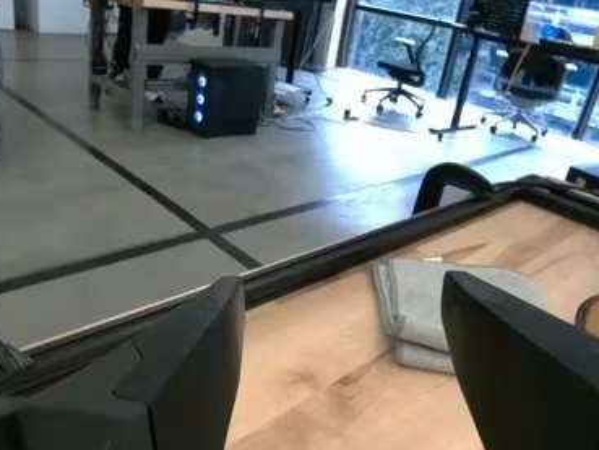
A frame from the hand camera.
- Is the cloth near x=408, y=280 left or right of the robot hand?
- right
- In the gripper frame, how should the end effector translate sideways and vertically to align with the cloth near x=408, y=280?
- right 0.092m / down 0.169m
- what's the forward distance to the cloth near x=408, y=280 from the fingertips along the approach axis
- approx. 0.324m
